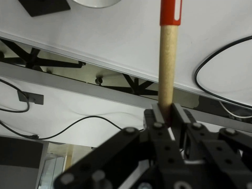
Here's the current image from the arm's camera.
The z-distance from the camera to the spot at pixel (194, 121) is 0.137 meters.
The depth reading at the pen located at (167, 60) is 0.145 meters.
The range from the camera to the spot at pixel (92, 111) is 0.707 meters.
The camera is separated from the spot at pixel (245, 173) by 0.078 meters.
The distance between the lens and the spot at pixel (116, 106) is 0.662 meters.
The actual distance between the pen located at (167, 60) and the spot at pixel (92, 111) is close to 0.589 meters.
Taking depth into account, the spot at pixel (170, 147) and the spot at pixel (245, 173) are 0.033 meters apart.
